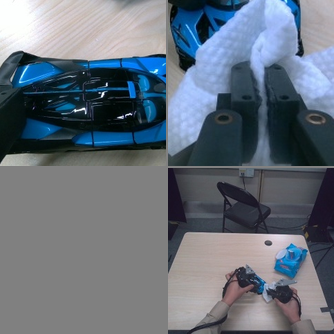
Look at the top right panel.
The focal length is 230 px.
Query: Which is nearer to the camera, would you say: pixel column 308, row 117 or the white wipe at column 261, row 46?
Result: Pixel column 308, row 117, it seems.
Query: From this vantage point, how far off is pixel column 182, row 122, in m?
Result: About 0.083 m.
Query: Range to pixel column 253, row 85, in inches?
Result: Roughly 3.1 in from the viewpoint.
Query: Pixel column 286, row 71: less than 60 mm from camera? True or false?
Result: false
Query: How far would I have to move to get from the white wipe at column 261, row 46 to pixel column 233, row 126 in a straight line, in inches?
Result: About 1.5 in, straight-line.
